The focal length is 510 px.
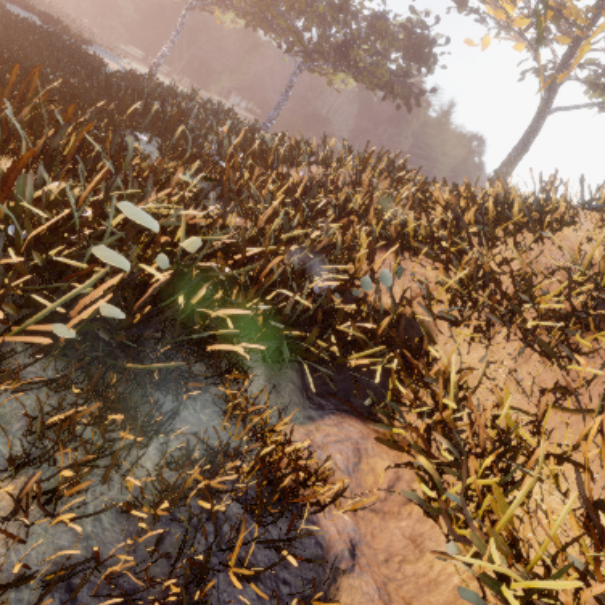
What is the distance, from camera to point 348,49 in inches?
1084

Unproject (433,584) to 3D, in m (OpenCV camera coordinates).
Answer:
(1.37, 2.81, 5.55)

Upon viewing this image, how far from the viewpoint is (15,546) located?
3895 millimetres

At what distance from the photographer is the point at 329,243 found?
9.08m

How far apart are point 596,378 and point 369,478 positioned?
3629mm

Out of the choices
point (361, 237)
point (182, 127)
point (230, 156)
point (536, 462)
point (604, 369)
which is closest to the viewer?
point (536, 462)

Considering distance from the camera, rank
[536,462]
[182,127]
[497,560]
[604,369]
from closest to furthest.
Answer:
[497,560], [536,462], [604,369], [182,127]

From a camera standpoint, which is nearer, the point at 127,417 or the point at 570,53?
the point at 127,417

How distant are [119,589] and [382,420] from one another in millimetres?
4019

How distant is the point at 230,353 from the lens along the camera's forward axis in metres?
7.24

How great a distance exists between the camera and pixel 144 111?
605 inches

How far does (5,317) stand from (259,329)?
9.91 ft

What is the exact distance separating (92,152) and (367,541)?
7.57m

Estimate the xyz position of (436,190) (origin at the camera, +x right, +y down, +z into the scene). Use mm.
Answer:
(3632, -3026, 13224)

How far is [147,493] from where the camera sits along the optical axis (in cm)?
476

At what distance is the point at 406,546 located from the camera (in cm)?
613

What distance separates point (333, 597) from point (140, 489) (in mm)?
1911

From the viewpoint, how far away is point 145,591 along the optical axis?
425 cm

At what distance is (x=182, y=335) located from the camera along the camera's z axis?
272 inches

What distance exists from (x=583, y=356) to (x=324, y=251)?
4505 mm

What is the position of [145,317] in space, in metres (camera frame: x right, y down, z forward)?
(-1.71, 0.12, 6.03)

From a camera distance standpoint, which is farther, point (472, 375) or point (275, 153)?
point (275, 153)

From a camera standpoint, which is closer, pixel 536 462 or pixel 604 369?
pixel 536 462
